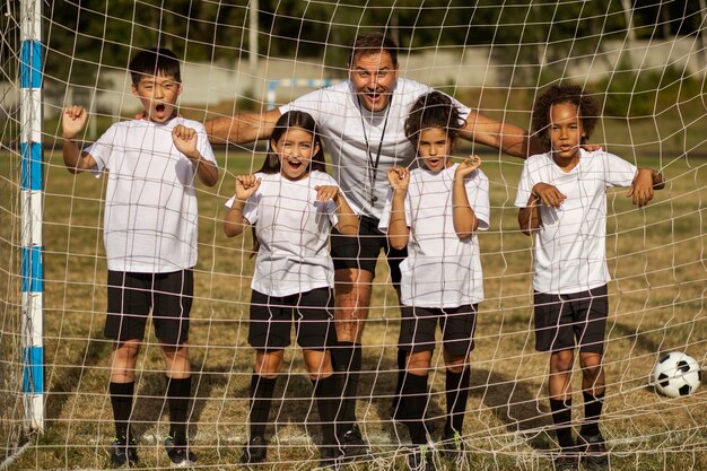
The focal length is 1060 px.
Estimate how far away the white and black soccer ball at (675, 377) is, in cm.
544.5
